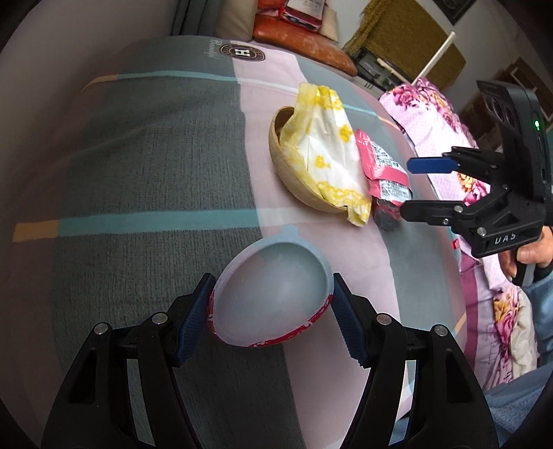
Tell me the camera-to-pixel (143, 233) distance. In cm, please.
12.3
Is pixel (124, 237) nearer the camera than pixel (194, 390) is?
No.
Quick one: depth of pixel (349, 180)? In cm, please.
17.5
